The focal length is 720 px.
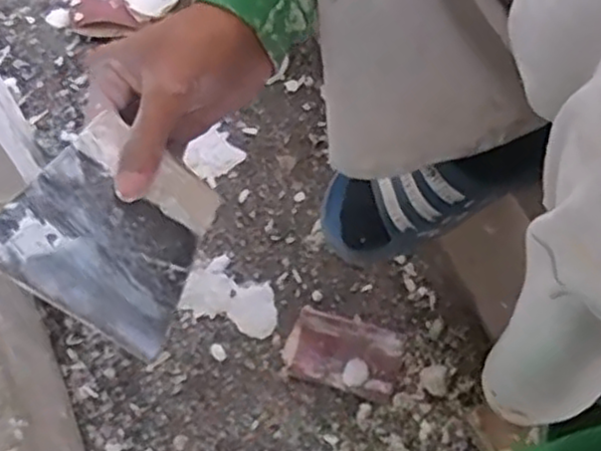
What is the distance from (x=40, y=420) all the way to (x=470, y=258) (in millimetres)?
468

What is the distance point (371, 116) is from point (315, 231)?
41.8 centimetres

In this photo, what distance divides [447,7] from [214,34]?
0.126 meters

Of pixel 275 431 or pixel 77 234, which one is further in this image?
pixel 275 431

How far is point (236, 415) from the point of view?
2.592ft

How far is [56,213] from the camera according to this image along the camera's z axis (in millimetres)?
363

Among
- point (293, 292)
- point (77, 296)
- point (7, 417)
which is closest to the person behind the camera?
point (77, 296)

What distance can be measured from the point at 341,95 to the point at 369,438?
1.497ft

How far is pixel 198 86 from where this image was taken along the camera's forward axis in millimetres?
374

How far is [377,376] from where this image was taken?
0.807m

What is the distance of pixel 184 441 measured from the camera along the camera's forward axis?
2.537 ft

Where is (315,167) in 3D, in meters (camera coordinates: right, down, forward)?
(0.019, -0.073, 0.911)

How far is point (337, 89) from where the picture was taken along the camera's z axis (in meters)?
0.449

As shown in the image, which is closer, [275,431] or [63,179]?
[63,179]

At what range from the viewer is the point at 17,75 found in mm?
957

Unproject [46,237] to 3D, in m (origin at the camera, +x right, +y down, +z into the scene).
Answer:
(-0.127, 0.006, 0.360)

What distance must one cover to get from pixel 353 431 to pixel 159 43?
0.529m

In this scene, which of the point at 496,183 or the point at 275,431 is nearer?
the point at 496,183

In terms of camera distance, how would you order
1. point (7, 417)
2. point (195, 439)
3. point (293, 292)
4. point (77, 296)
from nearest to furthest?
point (77, 296), point (7, 417), point (195, 439), point (293, 292)

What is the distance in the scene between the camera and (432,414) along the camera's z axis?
2.603ft

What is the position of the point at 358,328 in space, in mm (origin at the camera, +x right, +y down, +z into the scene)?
(64, 113, 801)

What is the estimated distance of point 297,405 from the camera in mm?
795

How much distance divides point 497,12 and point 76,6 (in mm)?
770
